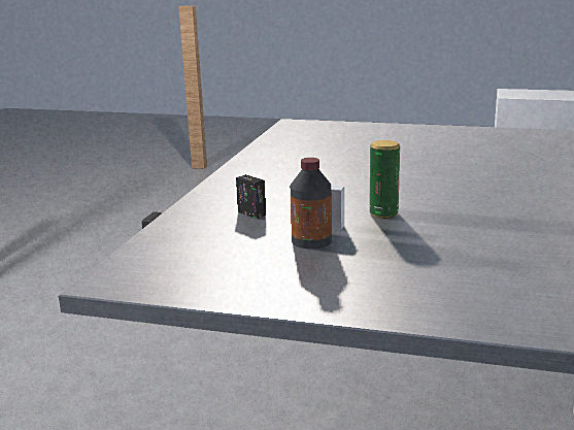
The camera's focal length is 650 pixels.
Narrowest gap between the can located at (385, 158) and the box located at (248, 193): 189 mm
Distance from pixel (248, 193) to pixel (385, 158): 254 mm
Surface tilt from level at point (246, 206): 90 deg
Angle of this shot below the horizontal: 21 deg
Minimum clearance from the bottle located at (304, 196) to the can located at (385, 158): 116 mm
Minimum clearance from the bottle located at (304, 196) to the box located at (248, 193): 108 mm
